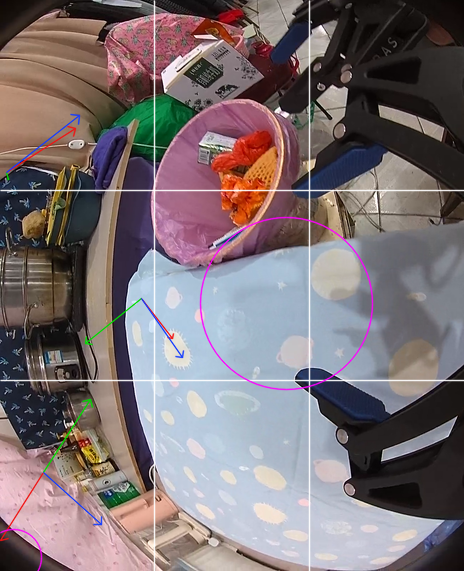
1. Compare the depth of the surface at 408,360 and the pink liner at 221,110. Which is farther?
the pink liner at 221,110
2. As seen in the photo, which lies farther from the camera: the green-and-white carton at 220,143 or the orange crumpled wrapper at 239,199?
the green-and-white carton
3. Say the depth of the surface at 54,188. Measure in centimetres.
59.9 centimeters
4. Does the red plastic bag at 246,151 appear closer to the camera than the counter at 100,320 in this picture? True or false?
true
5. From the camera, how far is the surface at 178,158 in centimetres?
33.0 centimeters
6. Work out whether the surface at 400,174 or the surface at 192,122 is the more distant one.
the surface at 400,174
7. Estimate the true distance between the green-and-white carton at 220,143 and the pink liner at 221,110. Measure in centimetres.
5.8 centimeters
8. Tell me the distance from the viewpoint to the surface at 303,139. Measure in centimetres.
59.8 centimeters
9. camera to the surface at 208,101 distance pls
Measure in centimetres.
56.7 centimeters
